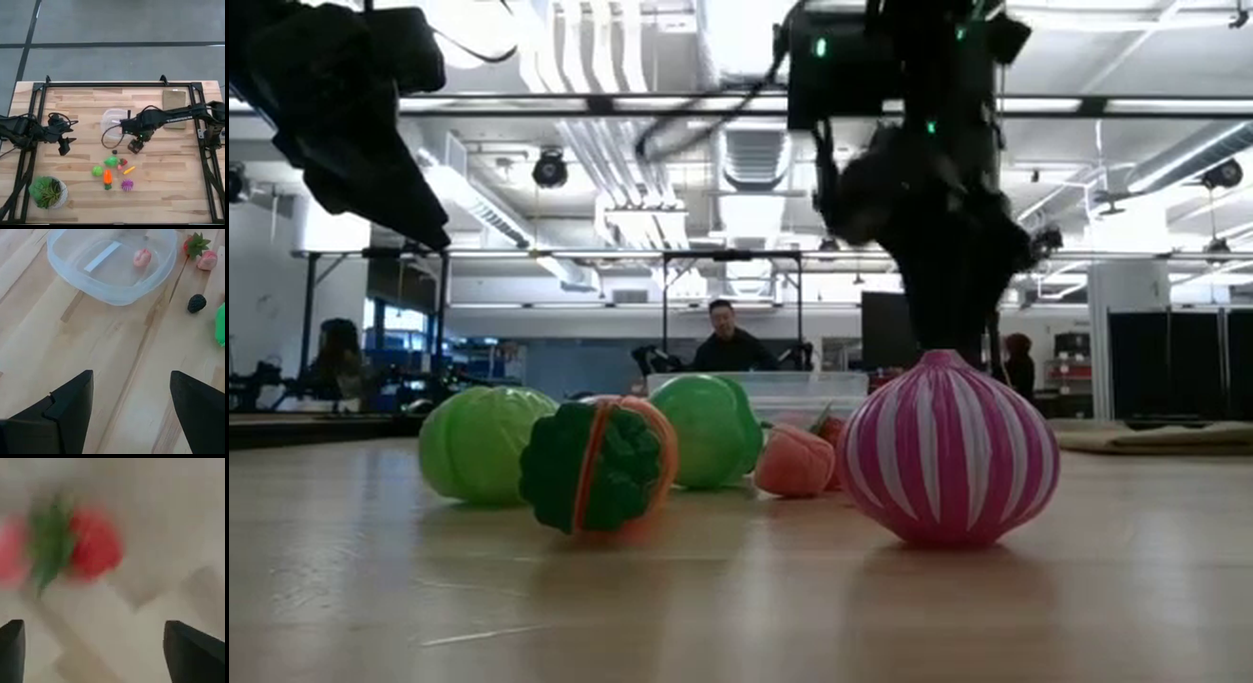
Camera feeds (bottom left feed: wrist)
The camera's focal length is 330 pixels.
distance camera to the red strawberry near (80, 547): 15 cm
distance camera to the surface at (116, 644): 19 cm
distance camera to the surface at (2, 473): 16 cm
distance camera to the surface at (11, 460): 16 cm
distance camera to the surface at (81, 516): 16 cm
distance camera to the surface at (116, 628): 18 cm
